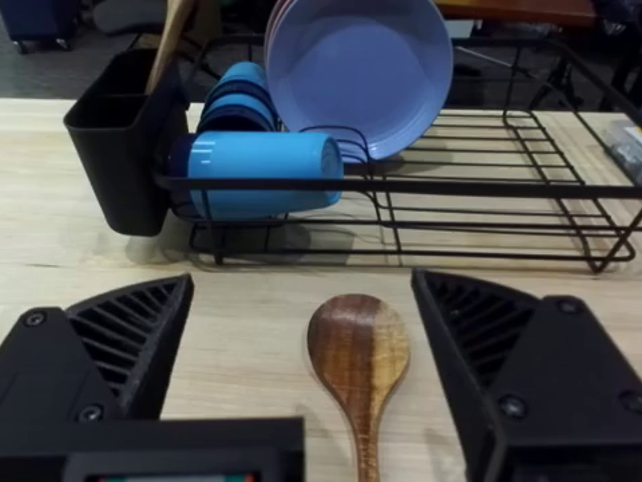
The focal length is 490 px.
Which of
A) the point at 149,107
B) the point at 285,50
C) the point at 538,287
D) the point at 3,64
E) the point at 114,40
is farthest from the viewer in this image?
the point at 114,40

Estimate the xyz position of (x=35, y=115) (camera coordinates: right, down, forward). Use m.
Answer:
(-0.370, -0.162, 0.613)

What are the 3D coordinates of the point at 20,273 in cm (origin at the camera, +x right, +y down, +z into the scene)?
(-25.2, 2.8, 39.9)

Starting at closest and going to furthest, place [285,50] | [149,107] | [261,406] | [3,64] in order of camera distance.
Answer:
[261,406] → [149,107] → [285,50] → [3,64]

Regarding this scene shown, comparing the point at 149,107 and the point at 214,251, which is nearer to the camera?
the point at 149,107

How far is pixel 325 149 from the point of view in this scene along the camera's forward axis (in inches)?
14.00

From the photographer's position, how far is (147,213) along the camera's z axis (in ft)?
1.218

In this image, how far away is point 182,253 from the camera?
1.390ft

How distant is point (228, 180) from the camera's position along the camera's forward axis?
337 mm

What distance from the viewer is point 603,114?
25.46 inches

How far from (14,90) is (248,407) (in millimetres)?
3377

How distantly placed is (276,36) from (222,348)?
0.291 m

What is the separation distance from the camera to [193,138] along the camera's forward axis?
381 millimetres

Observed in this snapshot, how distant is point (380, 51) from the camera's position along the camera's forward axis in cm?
48.1

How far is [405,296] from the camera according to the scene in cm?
39.3

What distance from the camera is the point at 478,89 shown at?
3.009 metres

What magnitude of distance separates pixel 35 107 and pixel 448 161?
0.535 meters

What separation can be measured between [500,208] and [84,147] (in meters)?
0.376

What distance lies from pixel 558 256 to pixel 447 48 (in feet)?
0.711

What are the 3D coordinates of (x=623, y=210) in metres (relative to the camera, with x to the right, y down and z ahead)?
(0.295, -0.030, 0.493)

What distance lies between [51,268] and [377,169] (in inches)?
13.08

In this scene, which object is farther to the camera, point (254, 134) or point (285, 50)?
point (285, 50)

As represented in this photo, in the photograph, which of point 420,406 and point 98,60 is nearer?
point 420,406
